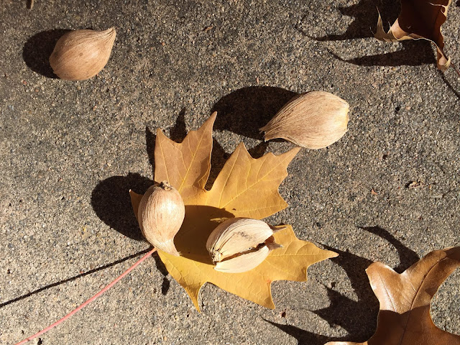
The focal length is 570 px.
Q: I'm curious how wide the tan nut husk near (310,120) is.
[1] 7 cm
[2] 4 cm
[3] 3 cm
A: [3]
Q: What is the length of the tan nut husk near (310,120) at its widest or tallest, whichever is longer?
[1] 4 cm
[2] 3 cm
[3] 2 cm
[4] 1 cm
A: [1]
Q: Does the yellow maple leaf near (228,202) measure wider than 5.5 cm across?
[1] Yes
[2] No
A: [1]
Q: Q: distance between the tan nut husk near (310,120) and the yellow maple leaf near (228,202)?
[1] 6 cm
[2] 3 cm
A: [1]
